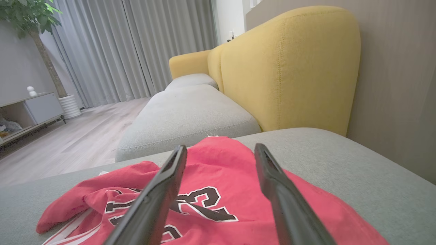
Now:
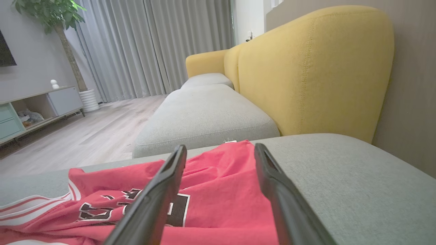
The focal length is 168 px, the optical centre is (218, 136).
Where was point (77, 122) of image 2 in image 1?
[58, 129]
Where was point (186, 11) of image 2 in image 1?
[167, 12]
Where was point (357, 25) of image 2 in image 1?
[324, 24]
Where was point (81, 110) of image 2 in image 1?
[61, 117]
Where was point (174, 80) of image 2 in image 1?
[158, 82]
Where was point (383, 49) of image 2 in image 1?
[350, 46]
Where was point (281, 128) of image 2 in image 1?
[261, 125]
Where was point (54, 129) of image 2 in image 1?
[34, 138]
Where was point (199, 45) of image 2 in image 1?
[182, 46]
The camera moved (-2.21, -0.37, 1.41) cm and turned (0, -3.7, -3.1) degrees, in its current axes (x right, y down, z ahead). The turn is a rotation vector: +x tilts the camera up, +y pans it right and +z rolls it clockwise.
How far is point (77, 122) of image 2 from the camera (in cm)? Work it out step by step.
Same point in image 1: (58, 129)
Lens distortion: too large to triangulate
Depth ≈ 237.5 cm
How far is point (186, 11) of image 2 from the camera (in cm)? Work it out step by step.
Same point in image 1: (167, 12)
Lens distortion: small
With the camera's turn undone = (167, 12) rotated by (0, 3.7, 3.1) degrees = (185, 12)
Parallax in x = 185 - 186 = -1 px, too small to triangulate
Depth ≈ 302.2 cm
